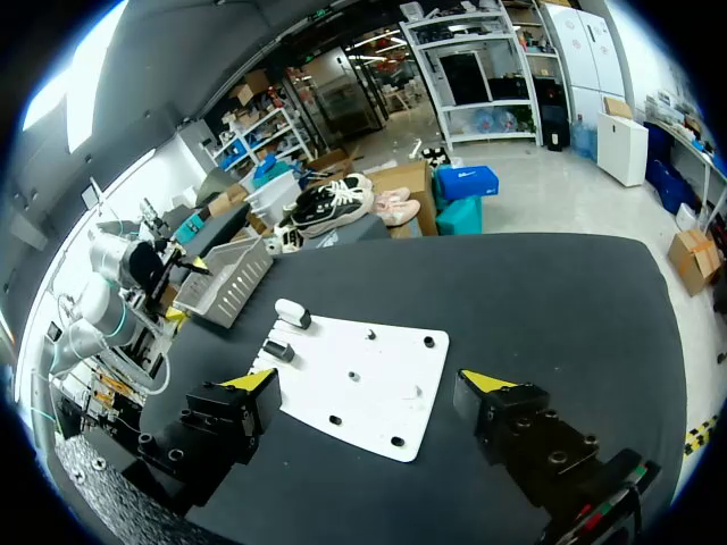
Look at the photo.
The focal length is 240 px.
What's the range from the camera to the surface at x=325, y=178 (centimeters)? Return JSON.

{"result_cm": 245.7}

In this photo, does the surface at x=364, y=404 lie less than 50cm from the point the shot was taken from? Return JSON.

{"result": true}

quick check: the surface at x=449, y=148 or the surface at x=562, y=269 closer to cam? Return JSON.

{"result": "surface at x=562, y=269"}

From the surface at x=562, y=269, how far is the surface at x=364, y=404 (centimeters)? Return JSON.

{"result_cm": 32.5}

